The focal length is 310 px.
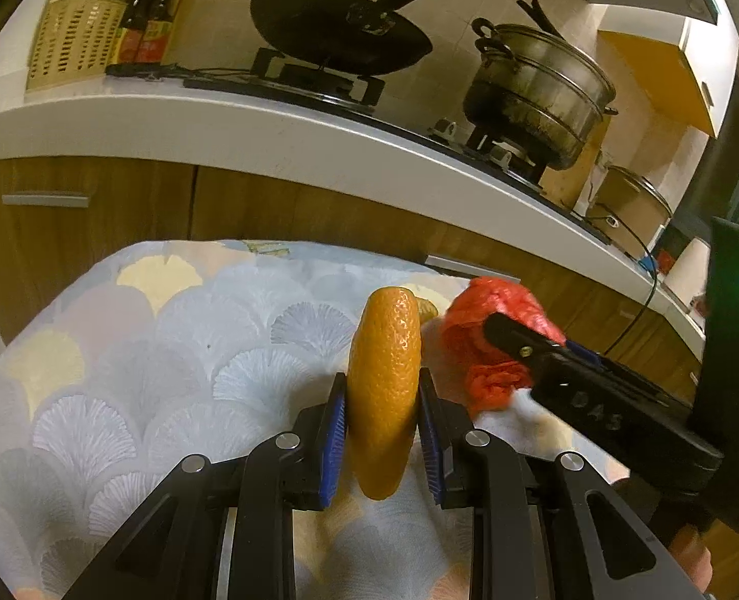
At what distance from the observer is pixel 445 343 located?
0.19 meters

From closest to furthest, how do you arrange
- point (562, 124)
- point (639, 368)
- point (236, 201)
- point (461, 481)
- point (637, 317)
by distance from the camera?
point (461, 481) < point (236, 201) < point (562, 124) < point (637, 317) < point (639, 368)

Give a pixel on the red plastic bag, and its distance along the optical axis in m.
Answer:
[467,330], 0.177 m

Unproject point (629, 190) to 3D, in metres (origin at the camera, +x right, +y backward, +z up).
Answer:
(0.752, -0.637, 0.326)

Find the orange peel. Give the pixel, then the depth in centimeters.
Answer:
[384,389], 10.0 centimeters

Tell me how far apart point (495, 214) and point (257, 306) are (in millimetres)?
237

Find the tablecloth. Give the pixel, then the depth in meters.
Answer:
(129, 374), 0.116 meters

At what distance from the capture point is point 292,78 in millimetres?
393

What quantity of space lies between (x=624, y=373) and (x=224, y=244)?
27.4 cm

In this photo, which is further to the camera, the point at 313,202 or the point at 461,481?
the point at 313,202

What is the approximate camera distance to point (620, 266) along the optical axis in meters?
0.39

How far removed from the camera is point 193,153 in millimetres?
190

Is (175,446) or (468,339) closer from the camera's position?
(175,446)

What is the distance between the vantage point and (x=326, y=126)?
20.4 cm

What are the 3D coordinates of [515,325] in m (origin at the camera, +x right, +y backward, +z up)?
(0.076, -0.151, -0.013)

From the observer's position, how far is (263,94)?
9.82 inches

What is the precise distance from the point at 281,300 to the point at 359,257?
9.8cm

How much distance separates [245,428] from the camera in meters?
0.13

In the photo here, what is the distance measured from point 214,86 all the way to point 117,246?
0.18m

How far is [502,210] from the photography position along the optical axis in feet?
0.93
